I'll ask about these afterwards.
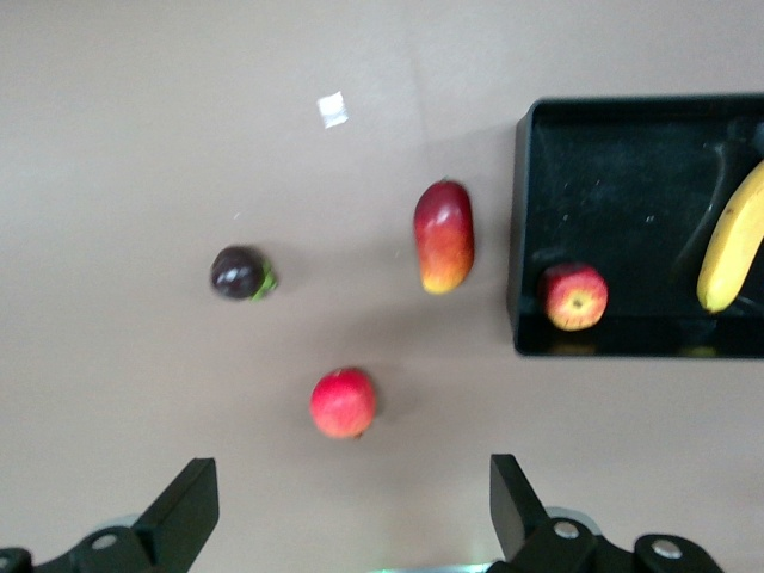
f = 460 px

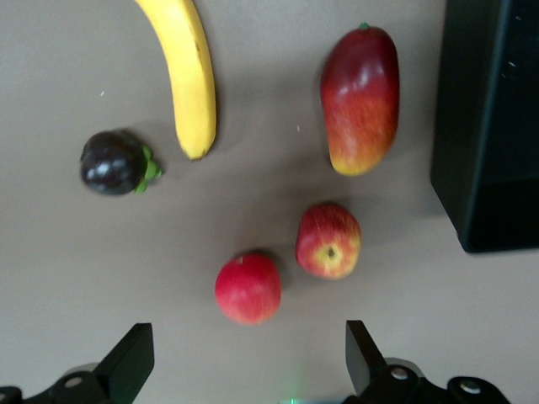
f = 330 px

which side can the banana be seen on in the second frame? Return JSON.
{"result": "left"}
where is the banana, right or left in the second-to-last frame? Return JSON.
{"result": "right"}
